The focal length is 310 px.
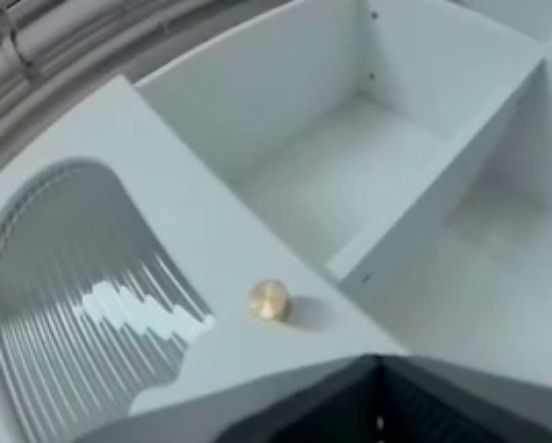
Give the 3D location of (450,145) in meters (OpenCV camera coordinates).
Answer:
(0.143, -0.064, 0.226)

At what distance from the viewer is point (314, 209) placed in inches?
19.73

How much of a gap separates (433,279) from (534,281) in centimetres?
16.4

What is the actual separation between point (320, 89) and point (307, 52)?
89mm

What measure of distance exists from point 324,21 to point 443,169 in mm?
369

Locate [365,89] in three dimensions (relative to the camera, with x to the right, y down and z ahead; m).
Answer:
(0.179, -0.280, 0.602)

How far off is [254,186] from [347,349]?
0.420m

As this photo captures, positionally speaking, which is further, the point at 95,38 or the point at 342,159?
the point at 95,38

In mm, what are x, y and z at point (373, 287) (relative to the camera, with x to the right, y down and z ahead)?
(95, 67, 297)

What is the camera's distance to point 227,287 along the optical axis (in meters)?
0.189

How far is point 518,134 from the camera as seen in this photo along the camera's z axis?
37.2 centimetres

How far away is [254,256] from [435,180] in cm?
14.8

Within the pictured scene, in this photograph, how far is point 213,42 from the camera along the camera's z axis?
37.6 cm

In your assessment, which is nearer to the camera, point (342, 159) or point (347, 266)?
point (347, 266)

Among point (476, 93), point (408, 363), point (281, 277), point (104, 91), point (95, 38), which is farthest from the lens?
point (95, 38)

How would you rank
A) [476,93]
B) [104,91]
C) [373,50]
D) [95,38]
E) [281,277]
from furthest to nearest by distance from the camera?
[95,38] > [373,50] > [476,93] > [104,91] > [281,277]

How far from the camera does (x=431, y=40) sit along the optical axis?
397 mm

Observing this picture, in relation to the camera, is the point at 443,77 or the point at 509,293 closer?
the point at 509,293

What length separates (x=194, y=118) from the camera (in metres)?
0.432

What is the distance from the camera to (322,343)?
16.0cm

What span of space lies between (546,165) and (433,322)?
30.7cm

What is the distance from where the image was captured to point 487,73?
0.353m

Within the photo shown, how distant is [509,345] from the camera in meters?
0.334
